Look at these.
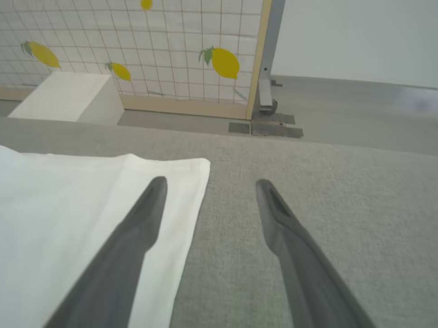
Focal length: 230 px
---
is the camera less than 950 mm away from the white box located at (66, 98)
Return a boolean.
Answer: True
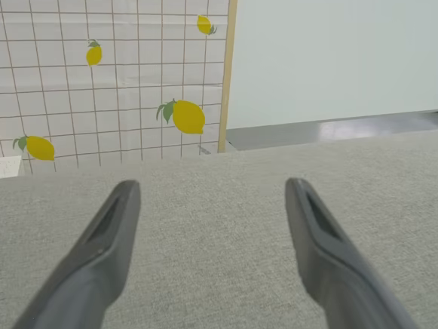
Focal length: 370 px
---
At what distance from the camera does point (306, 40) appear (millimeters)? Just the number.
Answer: 1062
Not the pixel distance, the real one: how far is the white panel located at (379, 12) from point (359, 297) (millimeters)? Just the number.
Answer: 1227
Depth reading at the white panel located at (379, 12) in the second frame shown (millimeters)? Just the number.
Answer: 1108
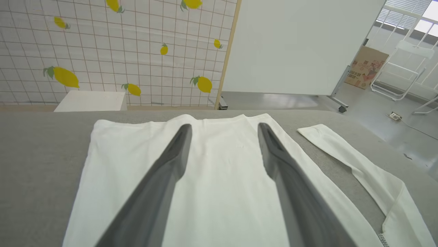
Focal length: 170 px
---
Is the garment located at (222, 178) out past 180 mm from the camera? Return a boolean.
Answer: True
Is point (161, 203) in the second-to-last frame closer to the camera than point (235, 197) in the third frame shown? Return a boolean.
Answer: False
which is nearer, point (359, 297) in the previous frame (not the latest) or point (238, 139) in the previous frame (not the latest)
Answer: point (359, 297) in the previous frame (not the latest)
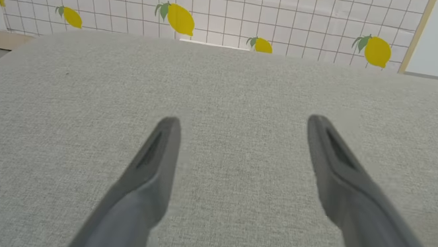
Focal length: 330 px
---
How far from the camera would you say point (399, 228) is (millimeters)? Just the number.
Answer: 66
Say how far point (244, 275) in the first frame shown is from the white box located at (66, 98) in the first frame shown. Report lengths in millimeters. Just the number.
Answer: 732
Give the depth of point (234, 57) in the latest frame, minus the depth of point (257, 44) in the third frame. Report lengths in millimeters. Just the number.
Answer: -565
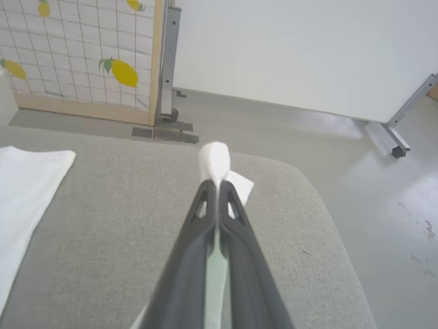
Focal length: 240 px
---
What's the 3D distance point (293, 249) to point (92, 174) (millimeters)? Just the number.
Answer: 282
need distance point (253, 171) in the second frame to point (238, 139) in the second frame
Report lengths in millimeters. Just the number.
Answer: 827
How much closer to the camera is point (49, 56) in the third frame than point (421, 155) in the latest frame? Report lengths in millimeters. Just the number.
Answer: 693
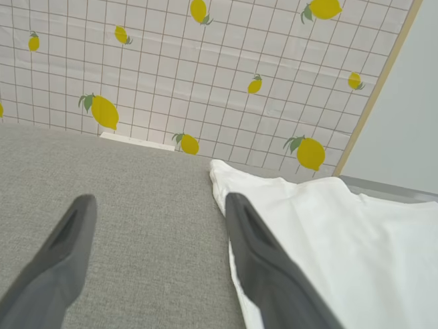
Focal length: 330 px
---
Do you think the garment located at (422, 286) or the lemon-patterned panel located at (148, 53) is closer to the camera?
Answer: garment
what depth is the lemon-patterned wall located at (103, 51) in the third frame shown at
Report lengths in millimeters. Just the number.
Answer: 643
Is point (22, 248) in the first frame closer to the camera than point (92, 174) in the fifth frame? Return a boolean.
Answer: True
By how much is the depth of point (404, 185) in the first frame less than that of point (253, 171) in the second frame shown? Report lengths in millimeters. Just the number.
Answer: 113
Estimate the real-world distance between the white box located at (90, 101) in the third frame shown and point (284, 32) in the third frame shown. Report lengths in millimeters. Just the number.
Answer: 1069
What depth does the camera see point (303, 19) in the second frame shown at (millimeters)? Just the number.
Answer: 1027
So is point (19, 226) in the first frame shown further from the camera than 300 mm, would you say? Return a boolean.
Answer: False
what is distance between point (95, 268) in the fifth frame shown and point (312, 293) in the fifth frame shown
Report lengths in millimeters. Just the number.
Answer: 246
